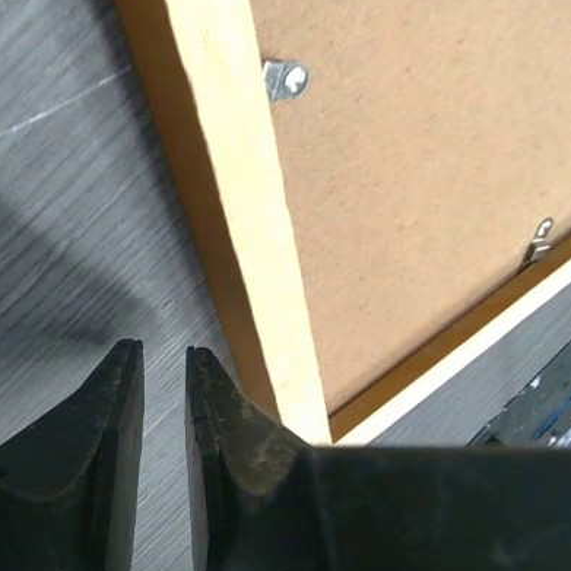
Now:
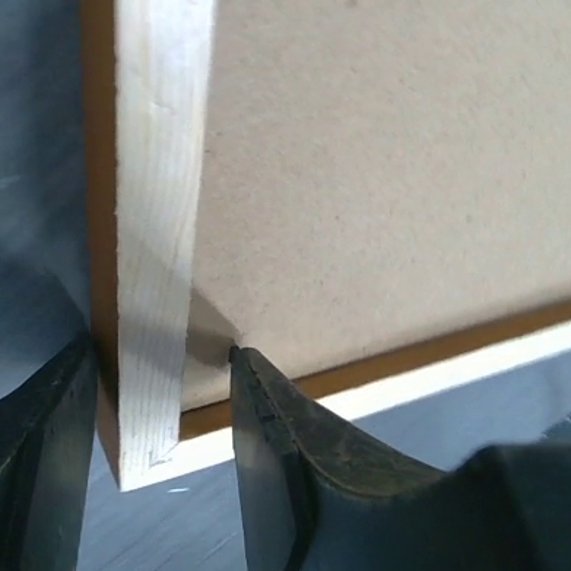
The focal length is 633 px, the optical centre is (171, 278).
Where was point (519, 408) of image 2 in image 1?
[488, 377]
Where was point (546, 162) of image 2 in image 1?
[536, 112]
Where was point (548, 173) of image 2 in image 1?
[536, 122]
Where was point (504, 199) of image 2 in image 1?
[505, 144]
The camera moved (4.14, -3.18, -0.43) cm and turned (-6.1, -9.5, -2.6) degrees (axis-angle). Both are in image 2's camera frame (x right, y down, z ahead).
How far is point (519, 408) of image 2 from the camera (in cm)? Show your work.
In image 1: (488, 377)
Lens distortion: small
With the camera's turn undone = (488, 377) rotated by (6.1, 9.5, 2.6) degrees = (623, 333)
Parallax in x = 623 - 519 = 104 px
Pixels from centre = 623 - 171 = 452 px
Depth = (focal length × move right - pixels from centre × move ahead) / parallax = (633 × 4.14 - 452 × (-0.43)) / 104 = (2620.62 - (-194.36)) / 104 = 2814.98 / 104 = 27.1 cm
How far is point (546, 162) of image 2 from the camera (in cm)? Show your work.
In image 1: (536, 112)
Lens distortion: small
With the camera's turn undone = (536, 112) rotated by (6.1, 9.5, 2.6) degrees = (720, 34)
Parallax in x = 720 - 546 = 174 px
Pixels from centre = 720 - 171 = 549 px
Depth = (focal length × move right - pixels from centre × move ahead) / parallax = (633 × 4.14 - 549 × (-0.43)) / 174 = (2620.62 - (-236.07)) / 174 = 2856.69 / 174 = 16.4 cm
